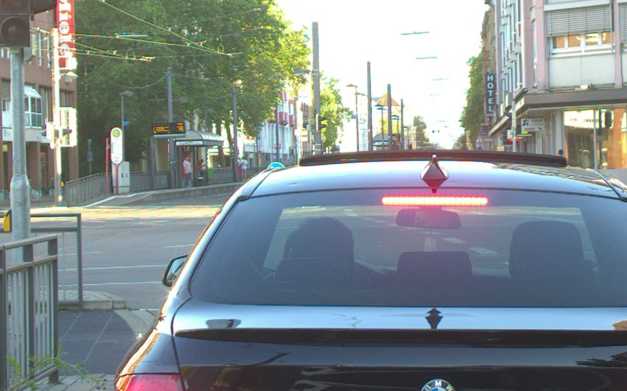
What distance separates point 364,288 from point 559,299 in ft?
1.48

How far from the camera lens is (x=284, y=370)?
3981 millimetres

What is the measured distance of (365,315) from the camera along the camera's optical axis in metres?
4.02

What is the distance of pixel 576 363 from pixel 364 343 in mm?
500

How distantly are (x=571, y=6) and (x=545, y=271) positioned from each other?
57.8 meters

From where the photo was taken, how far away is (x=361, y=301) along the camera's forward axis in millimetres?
4048

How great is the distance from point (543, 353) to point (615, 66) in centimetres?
5659

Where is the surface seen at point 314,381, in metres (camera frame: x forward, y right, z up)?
(3.94, 0.00, -0.42)

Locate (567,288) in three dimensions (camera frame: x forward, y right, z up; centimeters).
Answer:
(461, 67, -24)

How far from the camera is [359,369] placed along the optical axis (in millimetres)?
3970

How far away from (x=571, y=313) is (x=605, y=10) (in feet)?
185

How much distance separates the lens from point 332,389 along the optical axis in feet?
13.1

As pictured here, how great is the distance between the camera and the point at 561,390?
3.91 m

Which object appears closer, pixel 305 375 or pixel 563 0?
pixel 305 375

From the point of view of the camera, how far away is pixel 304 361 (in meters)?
3.99

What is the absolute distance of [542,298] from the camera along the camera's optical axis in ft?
13.0

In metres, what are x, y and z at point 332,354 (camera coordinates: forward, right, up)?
(4.01, 0.04, -0.36)

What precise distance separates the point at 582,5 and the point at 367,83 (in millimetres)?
18143

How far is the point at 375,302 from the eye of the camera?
406 centimetres
